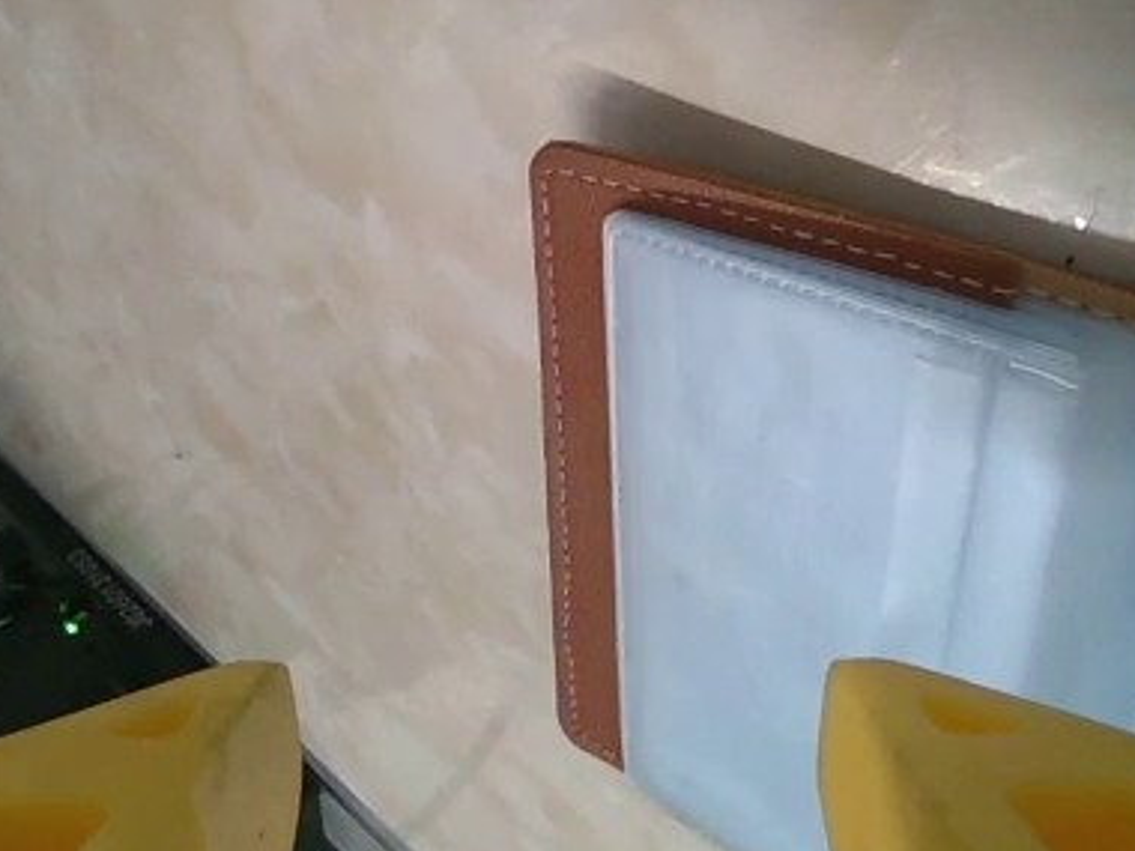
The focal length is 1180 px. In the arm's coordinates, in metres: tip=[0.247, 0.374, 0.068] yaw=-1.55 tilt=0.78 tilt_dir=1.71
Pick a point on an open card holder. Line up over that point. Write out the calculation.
Open card holder: at (793, 440)
Spot straight below the gripper: (854, 466)
Error right in the picture ≈ -0.008 m
Error up in the picture ≈ -0.001 m
Picture right, in the arm's axes = (cos(yaw), sin(yaw)) = (cos(-1.55), sin(-1.55)) = (0.021, -1.000)
Picture up, in the arm's axes = (-sin(yaw), cos(yaw)) = (1.000, 0.021)
Move = error right · picture right + error up · picture up = -0.008 · (0.021, -1.000) + (-0.001) · (1.000, 0.021) = (-0.001, 0.008) m
Target = tip + move = (0.247, 0.374) + (-0.001, 0.008) = (0.246, 0.382) m
Length of the move = √((-0.001)² + 0.008²) = 0.008 m
Lined up already (within 0.02 m)? 0.008 < 0.02, so yes
